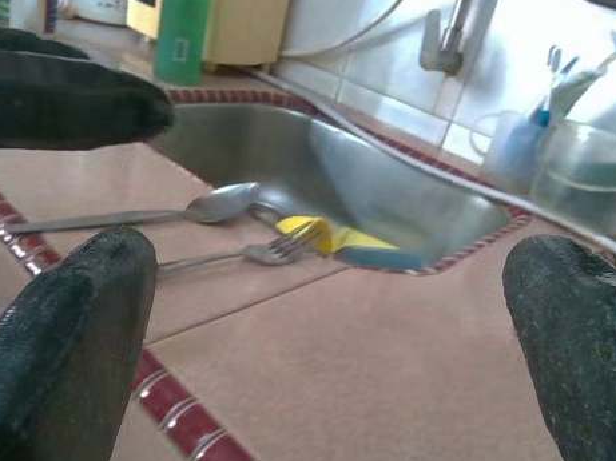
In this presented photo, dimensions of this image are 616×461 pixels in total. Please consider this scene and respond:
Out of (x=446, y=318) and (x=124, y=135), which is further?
(x=446, y=318)

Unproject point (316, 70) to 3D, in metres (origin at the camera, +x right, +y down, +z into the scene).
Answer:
(0.012, -0.250, 0.835)

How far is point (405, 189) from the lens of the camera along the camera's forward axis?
2.205ft

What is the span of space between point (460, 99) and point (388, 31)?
0.477 ft

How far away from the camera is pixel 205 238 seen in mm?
348

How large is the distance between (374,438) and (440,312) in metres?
0.128

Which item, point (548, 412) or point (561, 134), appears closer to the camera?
point (548, 412)

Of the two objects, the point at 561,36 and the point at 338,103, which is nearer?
the point at 561,36

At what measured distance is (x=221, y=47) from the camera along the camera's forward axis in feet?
2.436

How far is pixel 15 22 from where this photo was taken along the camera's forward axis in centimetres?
68.9

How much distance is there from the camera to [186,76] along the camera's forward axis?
0.680 m

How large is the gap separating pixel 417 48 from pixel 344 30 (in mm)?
126

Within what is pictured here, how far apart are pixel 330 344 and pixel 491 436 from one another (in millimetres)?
87

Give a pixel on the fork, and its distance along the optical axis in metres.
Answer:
[278, 251], 0.351 metres

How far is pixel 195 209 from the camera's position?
1.208ft

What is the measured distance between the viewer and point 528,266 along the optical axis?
0.095 meters

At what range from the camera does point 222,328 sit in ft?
0.893

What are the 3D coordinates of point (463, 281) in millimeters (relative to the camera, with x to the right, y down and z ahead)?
(111, 36, 389)
